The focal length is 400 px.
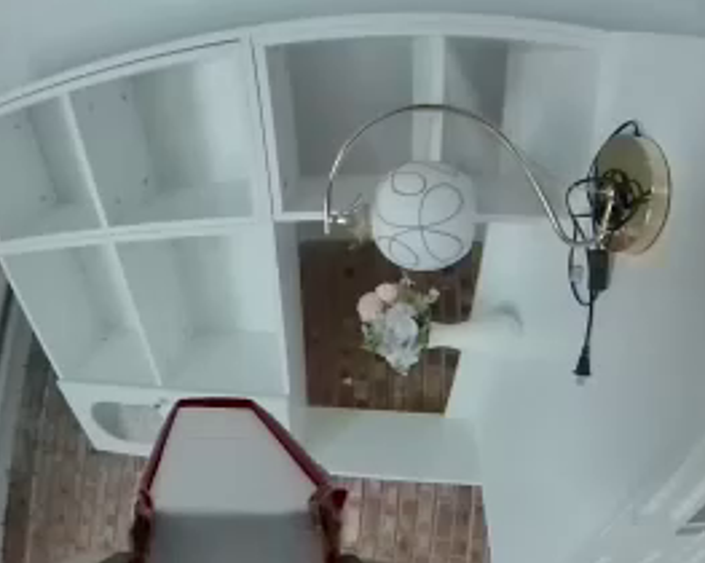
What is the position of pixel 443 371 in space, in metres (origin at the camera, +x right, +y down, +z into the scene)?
(0.330, 0.310, 1.458)

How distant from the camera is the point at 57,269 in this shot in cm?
92.8

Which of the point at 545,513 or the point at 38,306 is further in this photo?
the point at 38,306

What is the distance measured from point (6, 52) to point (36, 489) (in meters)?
1.607

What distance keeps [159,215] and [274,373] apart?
1.578 ft

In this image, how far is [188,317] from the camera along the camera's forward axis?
1.118 metres

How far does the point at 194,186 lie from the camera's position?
0.932 metres

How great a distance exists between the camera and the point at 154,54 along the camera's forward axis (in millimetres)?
610

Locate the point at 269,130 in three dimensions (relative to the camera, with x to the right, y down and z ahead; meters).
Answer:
(-0.128, -0.255, 0.664)

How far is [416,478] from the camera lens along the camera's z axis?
1071mm

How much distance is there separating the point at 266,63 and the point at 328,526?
0.675m

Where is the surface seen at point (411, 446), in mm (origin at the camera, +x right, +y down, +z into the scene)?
(190, 479, 1169)

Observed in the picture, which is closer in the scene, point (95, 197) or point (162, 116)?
point (95, 197)

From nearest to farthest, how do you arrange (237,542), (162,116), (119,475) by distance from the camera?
(237,542)
(162,116)
(119,475)

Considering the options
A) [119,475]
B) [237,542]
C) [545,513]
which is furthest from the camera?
[119,475]

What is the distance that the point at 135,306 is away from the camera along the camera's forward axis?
84.4 cm

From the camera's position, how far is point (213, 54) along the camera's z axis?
0.614 meters

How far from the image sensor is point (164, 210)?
0.797 m

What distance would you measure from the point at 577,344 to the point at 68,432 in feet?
5.642

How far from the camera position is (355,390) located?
142.2cm

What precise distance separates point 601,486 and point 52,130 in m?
1.313

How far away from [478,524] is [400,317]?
2.942 feet

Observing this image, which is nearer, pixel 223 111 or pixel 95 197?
pixel 95 197
